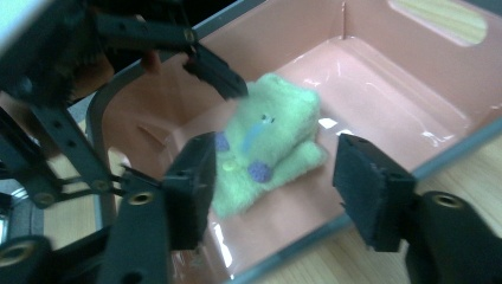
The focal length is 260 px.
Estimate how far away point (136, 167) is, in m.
0.218
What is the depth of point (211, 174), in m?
0.092
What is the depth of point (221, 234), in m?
0.211
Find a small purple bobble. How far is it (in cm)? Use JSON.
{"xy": [258, 169], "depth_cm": 18.4}
